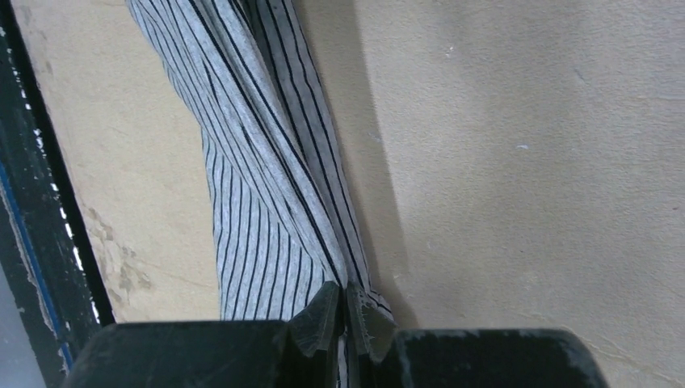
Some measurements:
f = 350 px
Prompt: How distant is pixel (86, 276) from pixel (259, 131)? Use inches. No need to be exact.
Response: About 9 inches

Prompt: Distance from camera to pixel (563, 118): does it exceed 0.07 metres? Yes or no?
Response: Yes

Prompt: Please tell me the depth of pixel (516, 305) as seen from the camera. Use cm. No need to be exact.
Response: About 15 centimetres

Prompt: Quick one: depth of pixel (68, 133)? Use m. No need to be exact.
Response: About 0.24 metres

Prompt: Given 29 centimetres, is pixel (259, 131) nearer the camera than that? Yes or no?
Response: Yes

